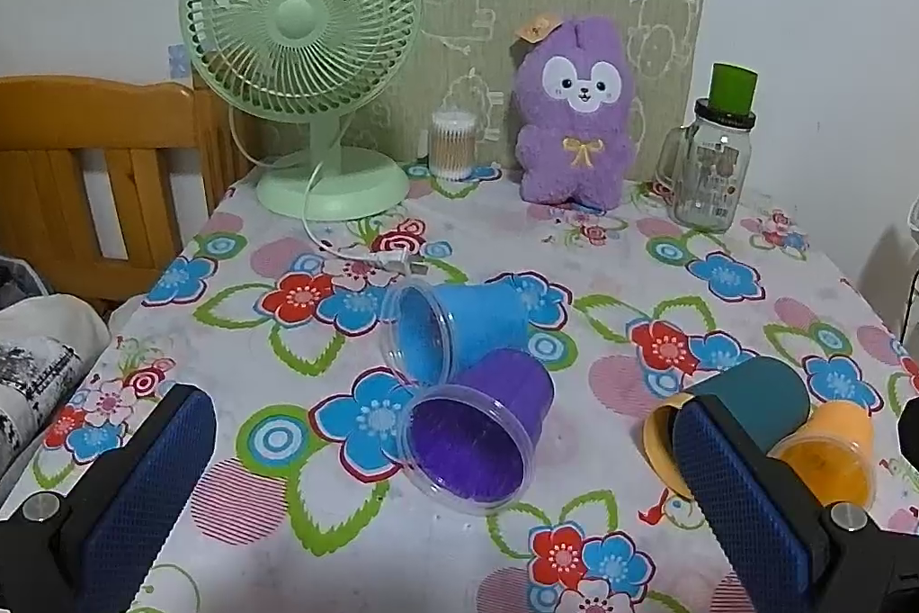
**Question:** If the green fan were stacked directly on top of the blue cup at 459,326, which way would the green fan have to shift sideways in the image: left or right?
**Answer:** Right.

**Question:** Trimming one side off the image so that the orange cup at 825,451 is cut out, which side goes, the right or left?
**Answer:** Right.

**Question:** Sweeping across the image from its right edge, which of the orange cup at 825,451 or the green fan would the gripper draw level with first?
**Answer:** The orange cup.

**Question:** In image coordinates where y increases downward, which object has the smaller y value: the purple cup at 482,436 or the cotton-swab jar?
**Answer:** The cotton-swab jar.

